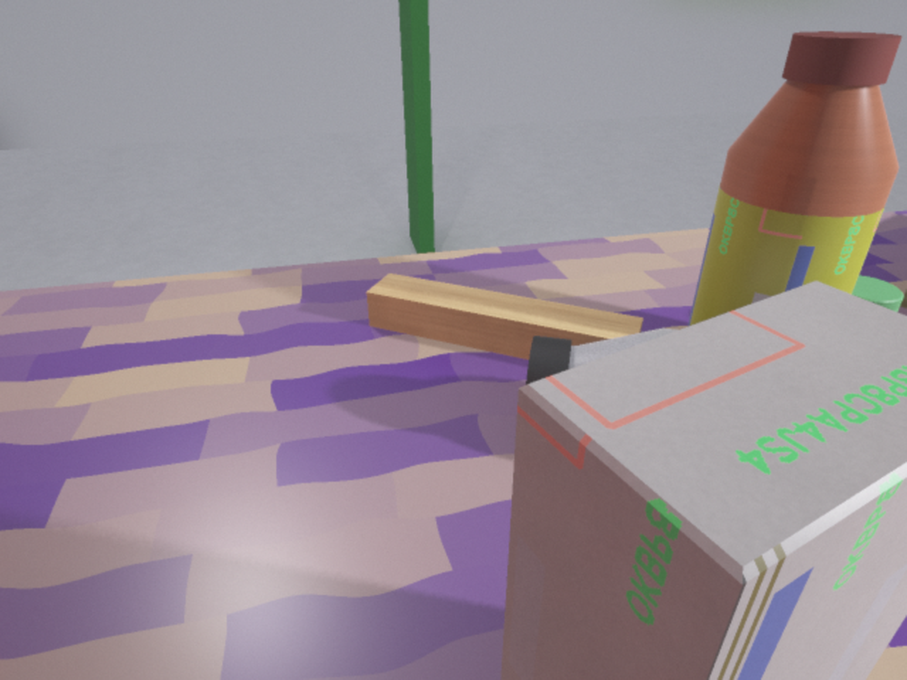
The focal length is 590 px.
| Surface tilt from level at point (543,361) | 32 degrees |
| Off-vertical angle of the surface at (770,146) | 28 degrees |
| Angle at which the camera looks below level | 31 degrees |
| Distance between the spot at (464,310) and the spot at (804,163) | 13.5 centimeters |
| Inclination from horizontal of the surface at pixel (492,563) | 0 degrees |
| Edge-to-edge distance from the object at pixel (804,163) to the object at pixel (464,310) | 1.9 centimeters |
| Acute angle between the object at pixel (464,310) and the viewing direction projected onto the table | 67 degrees |
